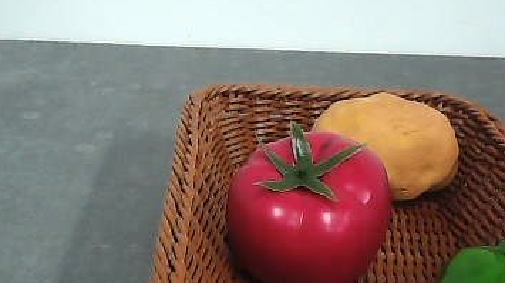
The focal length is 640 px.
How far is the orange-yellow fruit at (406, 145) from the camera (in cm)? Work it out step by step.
True size ≈ 7.8 cm
Edges: (352, 98), (448, 182)
Size in pixels = √((448 - 352)² + (182 - 98)²) = 128 px
Distance = focal length · true size / size in pixels = 640 · 7.8 / 128 = 39.0 cm
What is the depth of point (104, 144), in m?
0.509
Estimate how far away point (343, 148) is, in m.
0.315
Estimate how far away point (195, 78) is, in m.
0.646
